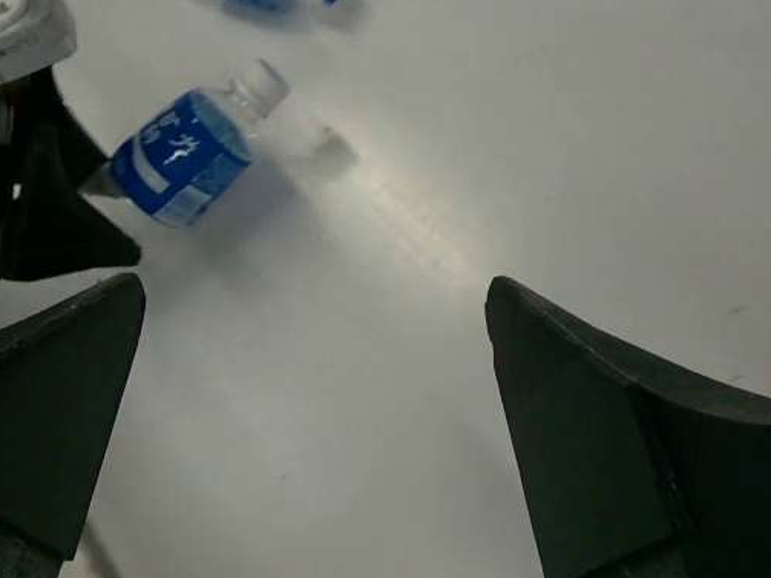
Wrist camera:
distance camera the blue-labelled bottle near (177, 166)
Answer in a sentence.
I'd estimate 36.2 centimeters.

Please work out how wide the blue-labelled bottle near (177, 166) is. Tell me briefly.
Best guess: 6.0 centimeters.

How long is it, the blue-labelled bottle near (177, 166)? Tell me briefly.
Looks like 12.4 centimeters.

